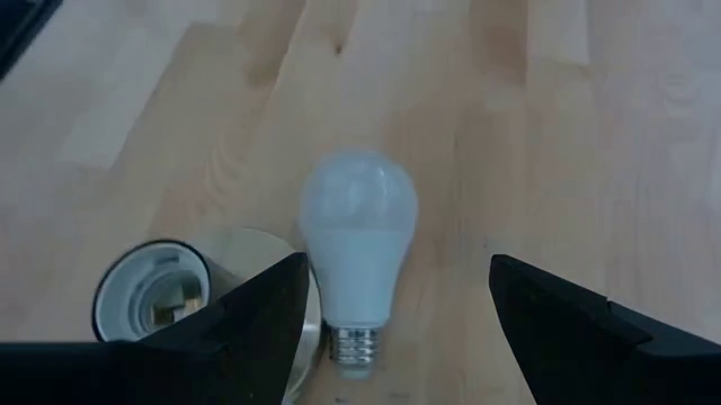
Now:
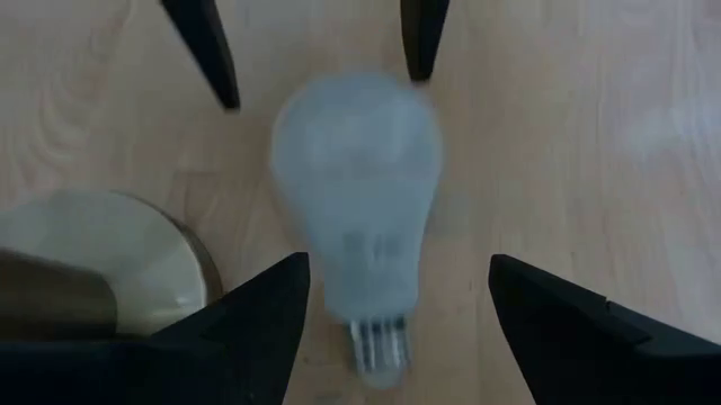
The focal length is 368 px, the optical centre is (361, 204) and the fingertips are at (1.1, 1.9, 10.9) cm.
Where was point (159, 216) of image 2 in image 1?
[289, 249]
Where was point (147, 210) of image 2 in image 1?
[282, 244]
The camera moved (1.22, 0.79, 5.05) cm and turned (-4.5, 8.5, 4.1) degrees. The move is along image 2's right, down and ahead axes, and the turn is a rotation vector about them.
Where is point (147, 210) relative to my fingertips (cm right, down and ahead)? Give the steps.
Same point in image 1: (282, 244)
Lens distortion: small
With the camera's turn undone = (282, 244) rotated by (4.5, -8.5, -4.1) degrees = (225, 224)
Shift in x = 225 - 147 = 78 px
Pixels from centre = 225 - 361 = -136 px
Depth = (focal length * move right - pixels from centre * move ahead) / shift = (368 * 1.22 - (-136) * 5.05) / 78 = (448.96 - (-686.8)) / 78 = 1135.76 / 78 = 14.6 cm
Right of the camera = (x - centre x) * depth / focal length = (147 - 361) * 14.6 / 368 = -8.5 cm
Down from the camera = (y - centre y) * depth / focal length = (210 - 204) * 14.6 / 368 = 0.2 cm
From the fingertips = (right, down, depth) - fingertips = (-8.5, 0.2, 14.6) - (1.1, 1.9, 10.9) = (-9.6, -1.7, 3.7) cm
Between the fingers? no
